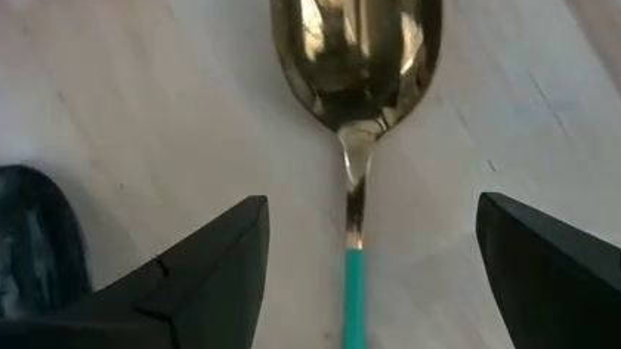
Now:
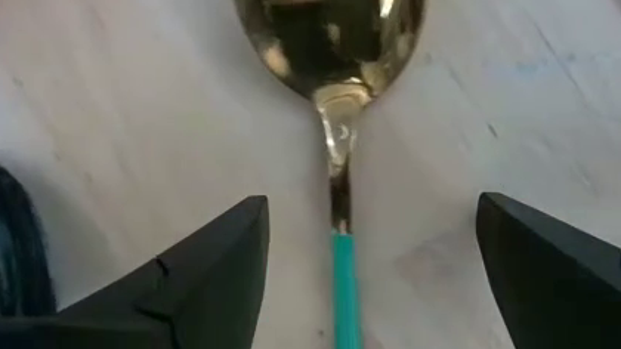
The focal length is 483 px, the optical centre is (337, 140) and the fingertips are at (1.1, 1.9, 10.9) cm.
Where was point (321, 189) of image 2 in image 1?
[338, 208]
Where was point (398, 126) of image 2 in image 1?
[409, 155]
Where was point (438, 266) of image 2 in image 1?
[438, 279]
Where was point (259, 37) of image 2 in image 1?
[295, 76]
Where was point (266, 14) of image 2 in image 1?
[304, 56]
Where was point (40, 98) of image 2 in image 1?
[80, 110]
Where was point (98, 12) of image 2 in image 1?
[141, 37]
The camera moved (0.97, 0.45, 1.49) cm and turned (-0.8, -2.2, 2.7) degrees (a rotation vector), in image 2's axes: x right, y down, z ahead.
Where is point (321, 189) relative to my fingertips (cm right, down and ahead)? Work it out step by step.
Same point in image 1: (338, 208)
Lens distortion: small
Without the rotation = (338, 208) rotated by (0.8, 2.2, -2.7) degrees = (360, 201)
Disparity in x = 360 − 321 = 39 px
Pixels from centre = 360 − 337 = 23 px
Depth = (focal length × move right − pixels from centre × move ahead) ÷ disparity = (483 × 0.97 − 23 × 1.49) ÷ 39 = (468.51 − 34.27) ÷ 39 = 434.24 ÷ 39 = 11.1 cm
Right of the camera = (x − centre x) × depth ÷ focal length = (321 − 337) × 11.1 ÷ 483 = -0.4 cm
Down from the camera = (y − centre y) × depth ÷ focal length = (189 − 140) × 11.1 ÷ 483 = 1.1 cm
From the fingertips = (right, down, depth) − fingertips = (-0.4, 1.1, 11.1) − (1.1, 1.9, 10.9) = (-1.5, -0.8, 0.2) cm
Is that point where the fingertips would close? maybe
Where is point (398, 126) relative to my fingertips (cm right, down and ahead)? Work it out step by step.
Same point in image 1: (409, 155)
Lens distortion: small
Without the rotation = (409, 155) rotated by (0.8, 2.2, -2.7) degrees = (429, 144)
Disparity in x = 429 − 398 = 31 px
Pixels from centre = 429 − 337 = 92 px
Depth = (focal length × move right − pixels from centre × move ahead) ÷ disparity = (483 × 0.97 − 92 × 1.49) ÷ 31 = (468.51 − 137.08) ÷ 31 = 331.43 ÷ 31 = 10.7 cm
Right of the camera = (x − centre x) × depth ÷ focal length = (398 − 337) × 10.7 ÷ 483 = 1.4 cm
Down from the camera = (y − centre y) × depth ÷ focal length = (126 − 140) × 10.7 ÷ 483 = -0.3 cm
From the fingertips = (right, down, depth) − fingertips = (1.4, -0.3, 10.7) − (1.1, 1.9, 10.9) = (0.3, -2.2, -0.2) cm
Is that point where the fingertips would close? no
